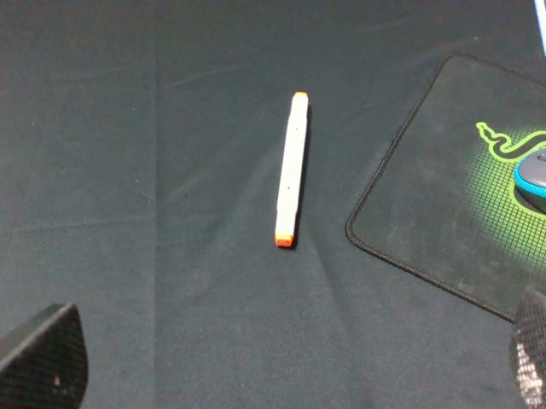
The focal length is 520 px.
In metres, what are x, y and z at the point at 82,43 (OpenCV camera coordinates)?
(-0.190, -0.160, 0.509)

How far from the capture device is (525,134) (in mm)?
453

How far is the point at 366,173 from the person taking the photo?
0.429m

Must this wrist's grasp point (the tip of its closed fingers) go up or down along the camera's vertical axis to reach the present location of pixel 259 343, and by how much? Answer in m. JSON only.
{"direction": "down", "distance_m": 0.062}

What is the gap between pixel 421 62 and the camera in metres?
0.501

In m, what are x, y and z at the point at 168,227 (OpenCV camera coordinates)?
(-0.084, 0.015, 0.399)

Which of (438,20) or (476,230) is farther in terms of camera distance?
(438,20)

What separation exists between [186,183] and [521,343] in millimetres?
334

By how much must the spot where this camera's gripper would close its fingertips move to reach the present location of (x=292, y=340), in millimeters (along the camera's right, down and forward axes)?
(7, 60, 228)

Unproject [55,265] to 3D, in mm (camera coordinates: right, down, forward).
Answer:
(-161, 42, 379)

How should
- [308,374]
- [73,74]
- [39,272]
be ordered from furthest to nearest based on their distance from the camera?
[73,74] → [39,272] → [308,374]

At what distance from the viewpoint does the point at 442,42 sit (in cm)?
51.7

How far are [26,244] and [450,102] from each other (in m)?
0.374

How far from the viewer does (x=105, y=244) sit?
0.389m

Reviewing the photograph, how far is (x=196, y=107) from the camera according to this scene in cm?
46.7

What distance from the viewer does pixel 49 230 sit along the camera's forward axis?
39.5 centimetres

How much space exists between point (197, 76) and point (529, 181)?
0.301 m

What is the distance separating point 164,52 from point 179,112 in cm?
8.0

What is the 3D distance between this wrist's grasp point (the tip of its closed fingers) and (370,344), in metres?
0.244

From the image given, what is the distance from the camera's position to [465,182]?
0.425 m

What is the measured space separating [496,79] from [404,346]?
0.924ft

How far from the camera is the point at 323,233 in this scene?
0.398 meters

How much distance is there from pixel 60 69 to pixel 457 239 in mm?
385

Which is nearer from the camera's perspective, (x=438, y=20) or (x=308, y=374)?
(x=308, y=374)

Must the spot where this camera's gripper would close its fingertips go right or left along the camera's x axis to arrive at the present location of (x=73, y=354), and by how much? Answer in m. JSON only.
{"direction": "left", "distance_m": 0.049}

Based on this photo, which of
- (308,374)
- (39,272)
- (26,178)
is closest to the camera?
(308,374)
